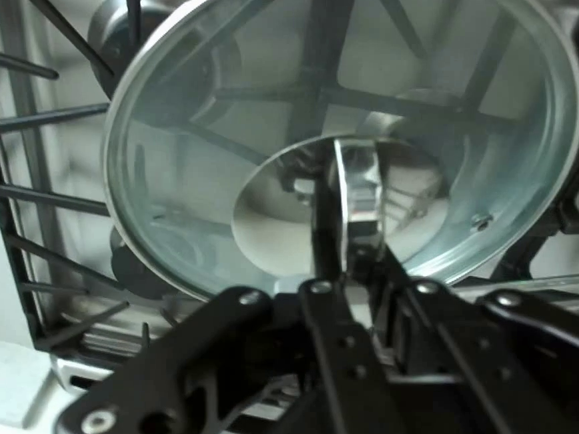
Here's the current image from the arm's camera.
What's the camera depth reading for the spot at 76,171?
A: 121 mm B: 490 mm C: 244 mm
B
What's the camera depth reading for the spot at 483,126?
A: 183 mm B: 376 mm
A
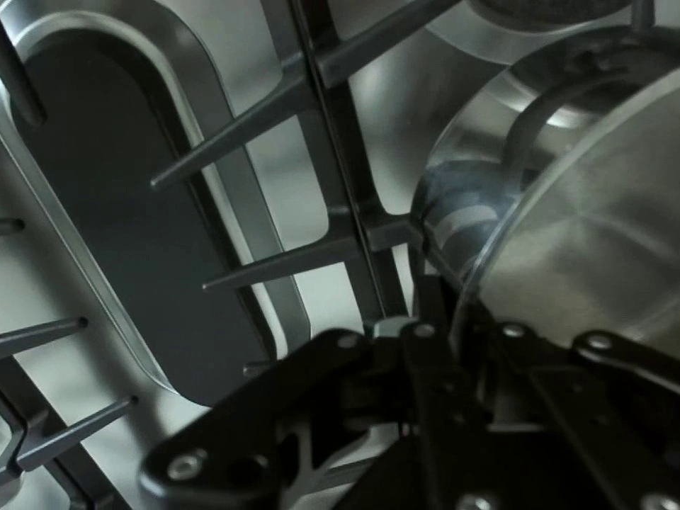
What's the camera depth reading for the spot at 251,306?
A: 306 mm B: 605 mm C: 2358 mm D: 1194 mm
A
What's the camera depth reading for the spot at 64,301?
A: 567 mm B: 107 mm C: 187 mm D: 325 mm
D
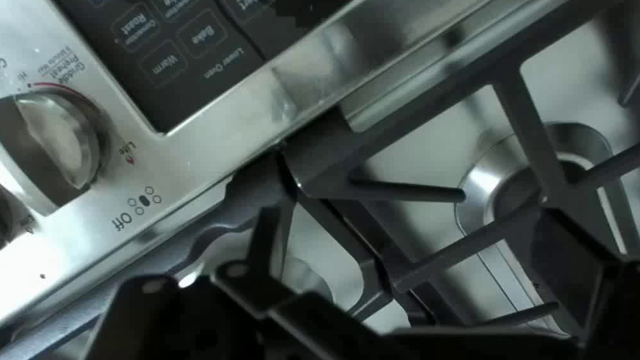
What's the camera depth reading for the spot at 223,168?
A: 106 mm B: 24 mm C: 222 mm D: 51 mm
C
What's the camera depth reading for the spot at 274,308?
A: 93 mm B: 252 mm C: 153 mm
A
